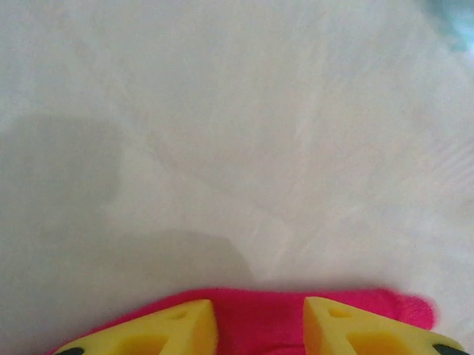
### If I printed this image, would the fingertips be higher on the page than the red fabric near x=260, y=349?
yes

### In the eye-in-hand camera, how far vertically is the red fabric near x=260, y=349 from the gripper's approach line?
down by 1.3 cm

